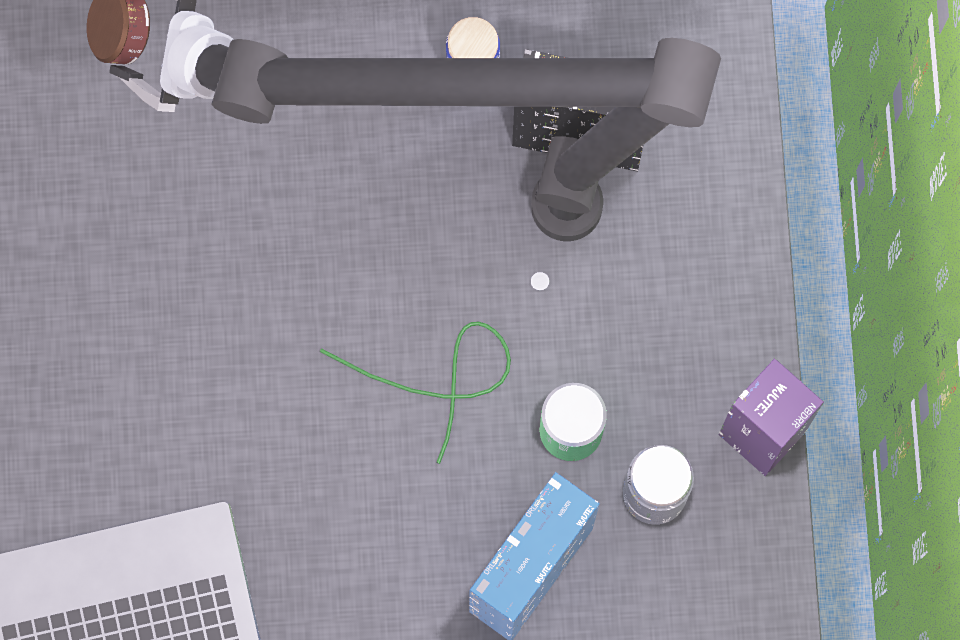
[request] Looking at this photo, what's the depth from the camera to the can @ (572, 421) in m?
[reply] 3.61 metres
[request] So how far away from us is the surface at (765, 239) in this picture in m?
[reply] 3.77 metres
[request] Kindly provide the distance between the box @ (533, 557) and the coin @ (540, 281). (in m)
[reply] 0.41 metres
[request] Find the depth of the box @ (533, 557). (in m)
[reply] 3.48 metres
